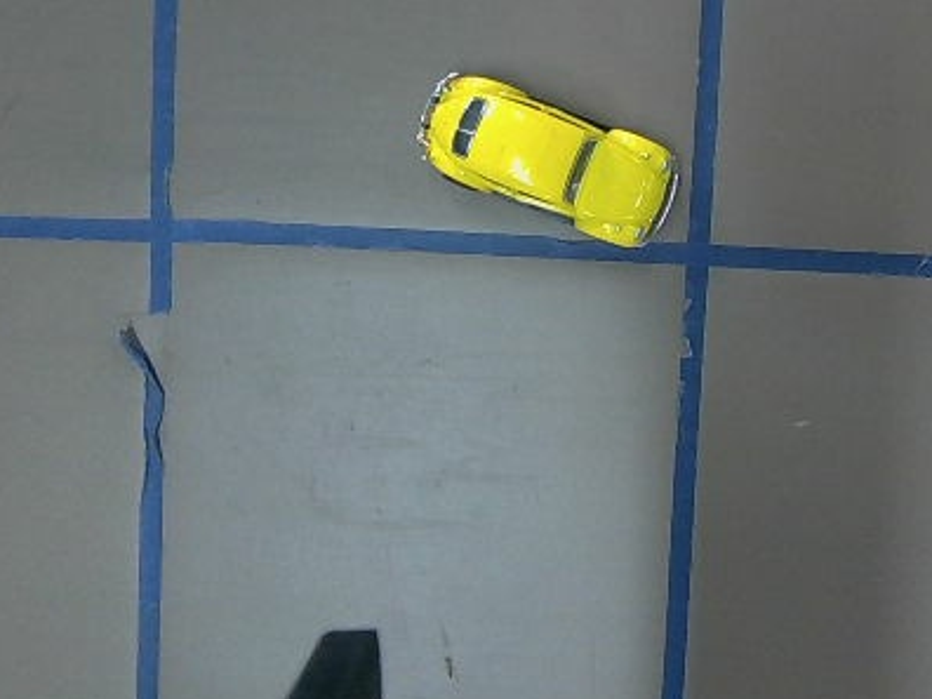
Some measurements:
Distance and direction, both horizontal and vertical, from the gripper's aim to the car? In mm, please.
Jog 67 mm to the left and 79 mm up.
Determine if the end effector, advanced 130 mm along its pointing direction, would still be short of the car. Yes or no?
yes
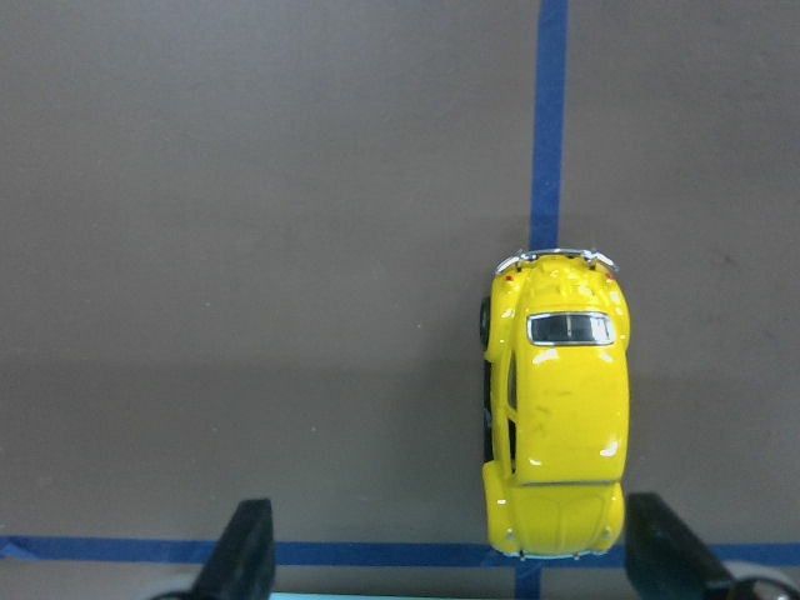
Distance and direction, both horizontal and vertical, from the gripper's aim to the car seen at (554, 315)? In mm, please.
Jog 35 mm to the right and 52 mm up.
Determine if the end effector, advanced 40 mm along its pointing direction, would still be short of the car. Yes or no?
no
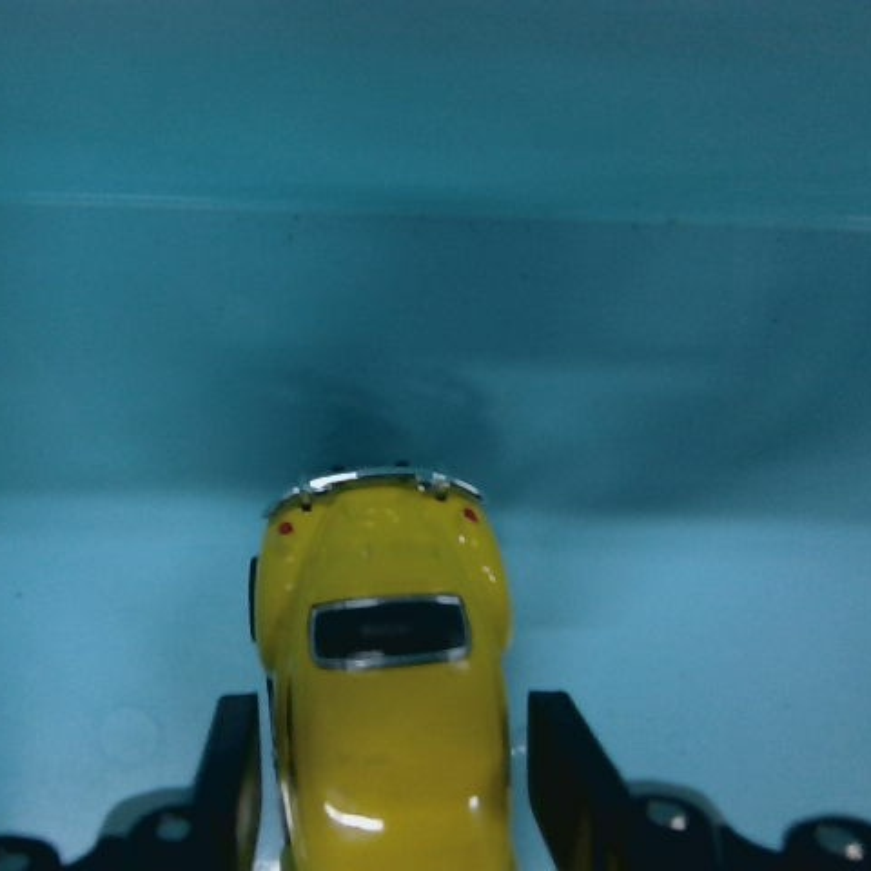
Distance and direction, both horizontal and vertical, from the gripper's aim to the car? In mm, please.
Jog 4 mm to the left and 35 mm up.
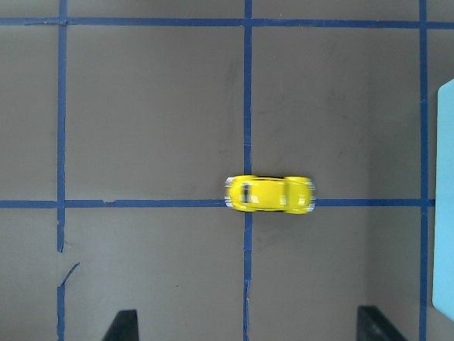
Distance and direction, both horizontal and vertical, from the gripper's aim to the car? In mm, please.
Jog 76 mm to the right and 22 mm up.
